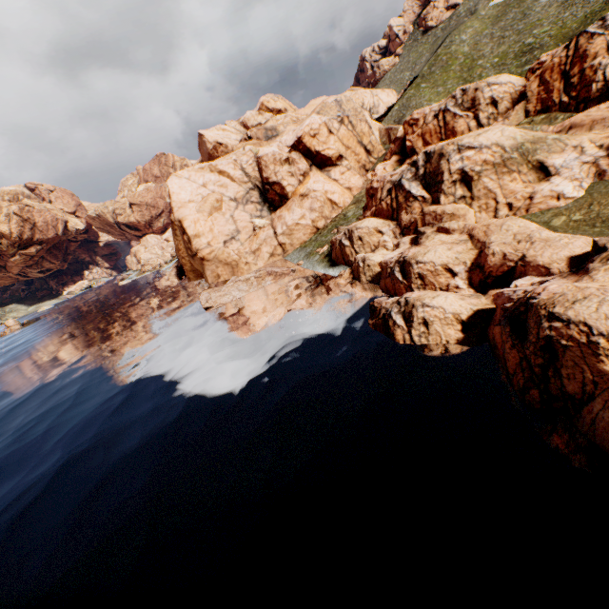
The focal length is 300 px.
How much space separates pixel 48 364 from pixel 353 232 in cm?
4271

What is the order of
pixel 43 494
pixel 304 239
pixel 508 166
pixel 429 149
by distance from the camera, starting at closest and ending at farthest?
pixel 43 494
pixel 508 166
pixel 429 149
pixel 304 239

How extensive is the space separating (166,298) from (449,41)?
91154 mm

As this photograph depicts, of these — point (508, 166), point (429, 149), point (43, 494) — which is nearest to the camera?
point (43, 494)

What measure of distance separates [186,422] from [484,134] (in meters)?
31.7

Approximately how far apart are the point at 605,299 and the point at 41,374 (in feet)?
167

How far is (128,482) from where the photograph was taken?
15.3 meters

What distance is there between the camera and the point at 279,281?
39844mm

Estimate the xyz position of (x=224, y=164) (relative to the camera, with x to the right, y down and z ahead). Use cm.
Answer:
(-1555, -2715, 5891)

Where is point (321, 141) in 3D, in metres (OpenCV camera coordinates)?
(3.15, -30.88, 57.62)

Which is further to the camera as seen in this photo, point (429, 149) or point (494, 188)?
point (429, 149)

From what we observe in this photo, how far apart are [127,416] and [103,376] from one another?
1123cm

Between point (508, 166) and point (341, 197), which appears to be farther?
point (341, 197)

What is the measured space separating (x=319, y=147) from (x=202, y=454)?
56.5 m

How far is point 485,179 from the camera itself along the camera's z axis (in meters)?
24.6

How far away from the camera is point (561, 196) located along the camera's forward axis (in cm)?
2178

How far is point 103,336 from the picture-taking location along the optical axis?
145 ft

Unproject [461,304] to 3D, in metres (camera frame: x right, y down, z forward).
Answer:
(8.92, 0.03, 17.34)

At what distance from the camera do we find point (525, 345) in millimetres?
11852

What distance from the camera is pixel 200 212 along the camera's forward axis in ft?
181

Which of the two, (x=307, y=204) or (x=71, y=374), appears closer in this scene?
(x=71, y=374)

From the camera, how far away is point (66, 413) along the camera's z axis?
25.0 metres

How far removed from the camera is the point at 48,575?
1212 centimetres
